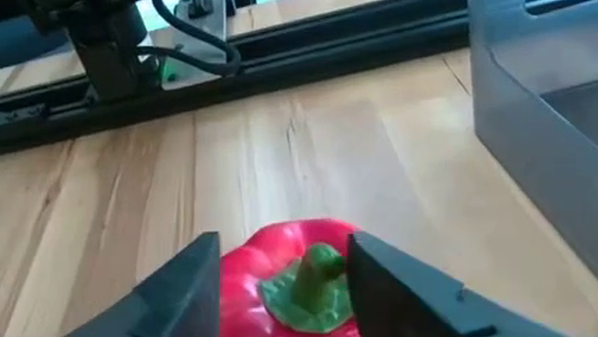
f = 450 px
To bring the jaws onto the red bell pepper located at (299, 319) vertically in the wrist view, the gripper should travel two centimetres down.
